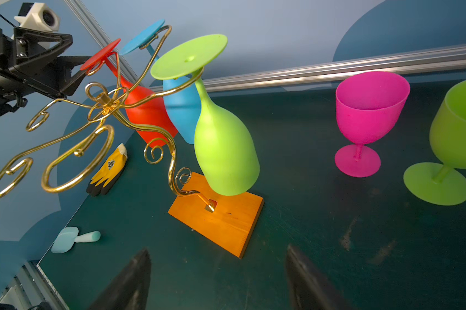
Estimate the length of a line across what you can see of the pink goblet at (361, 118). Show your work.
True size ~ 18.2 cm
Edge pixels: (341, 170), (380, 71)
Size in the image = sqrt((380 - 341)**2 + (170 - 71)**2) = 106 px
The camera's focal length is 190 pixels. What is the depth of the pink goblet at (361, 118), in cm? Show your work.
Depth = focal length * true size / size in the image = 190 * 18.2 / 106 = 32.6 cm
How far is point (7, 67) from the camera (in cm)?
27.1
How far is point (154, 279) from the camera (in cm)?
40.6
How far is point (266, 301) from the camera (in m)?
0.308
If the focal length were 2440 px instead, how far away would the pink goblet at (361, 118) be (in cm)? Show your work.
Depth = focal length * true size / size in the image = 2440 * 18.2 / 106 = 418.9 cm
